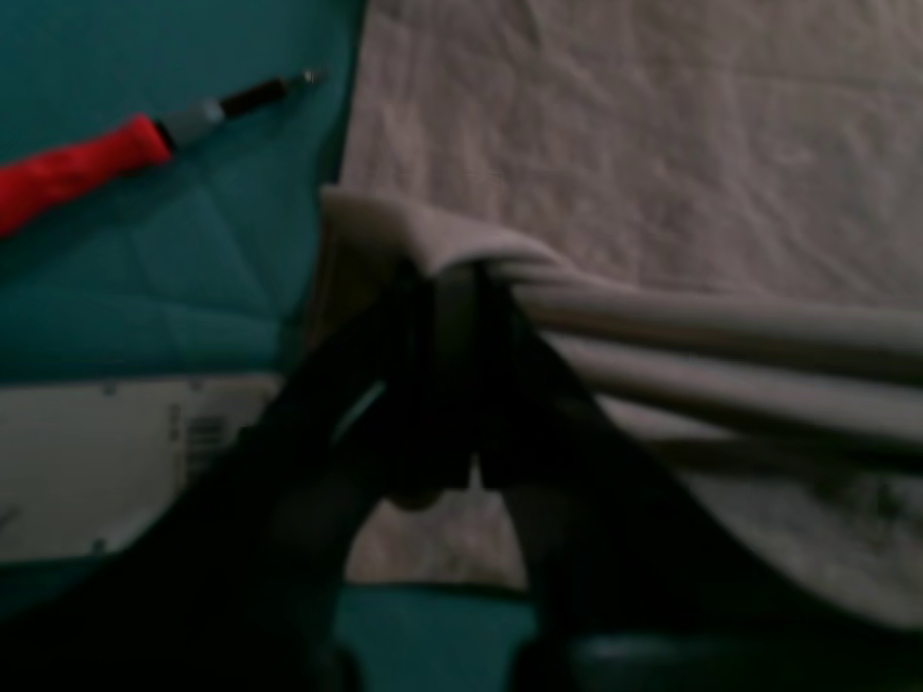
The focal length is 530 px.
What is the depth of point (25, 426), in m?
0.142
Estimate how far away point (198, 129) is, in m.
0.176
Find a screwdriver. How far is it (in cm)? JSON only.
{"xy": [35, 186], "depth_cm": 16.2}
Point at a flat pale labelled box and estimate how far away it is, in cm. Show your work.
Pixel: (26, 465)
Opposite edges: (46, 386), (55, 560)
Apparent size = √((55 − 46)² + (560 − 386)²) = 174 px
Real size ≈ 4.6 cm
Depth = focal length × real size ÷ apparent size = 530 × 4.6 ÷ 174 = 14.0 cm
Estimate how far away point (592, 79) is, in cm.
20.3
